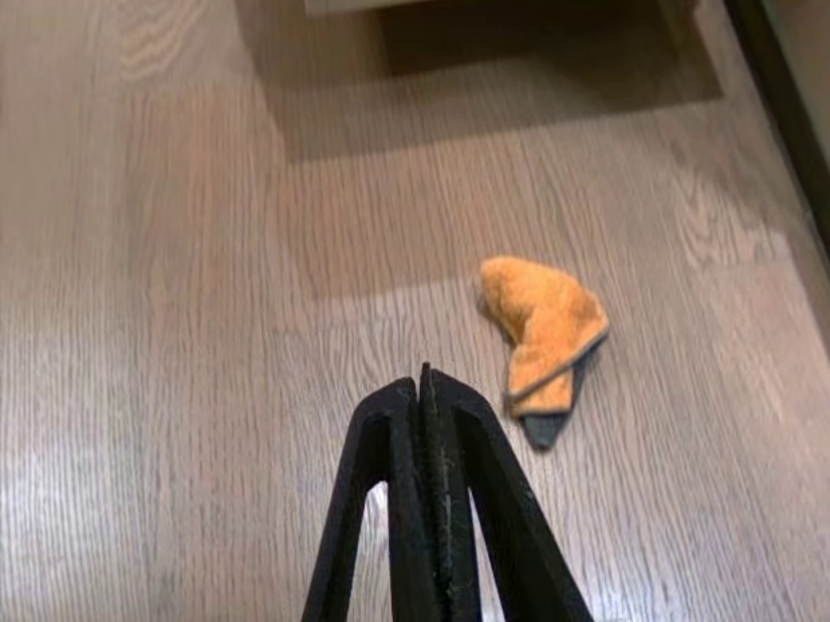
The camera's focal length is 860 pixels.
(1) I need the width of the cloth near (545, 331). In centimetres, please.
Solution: 8.5
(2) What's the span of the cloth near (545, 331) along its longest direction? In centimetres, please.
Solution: 13.2
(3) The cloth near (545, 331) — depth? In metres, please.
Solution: 0.700
